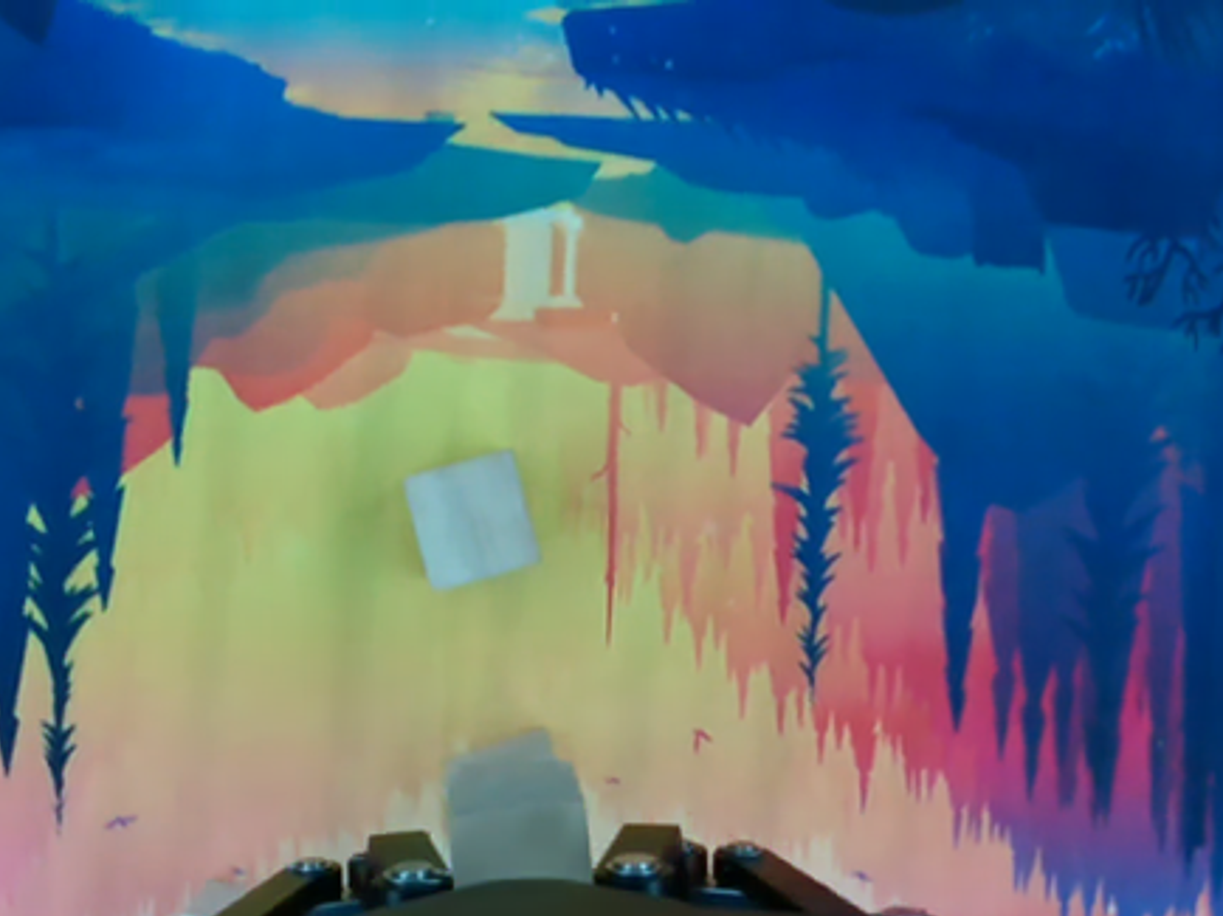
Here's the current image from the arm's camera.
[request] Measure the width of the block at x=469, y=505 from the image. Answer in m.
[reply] 0.028m.
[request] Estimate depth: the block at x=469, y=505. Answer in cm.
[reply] 32.6cm.
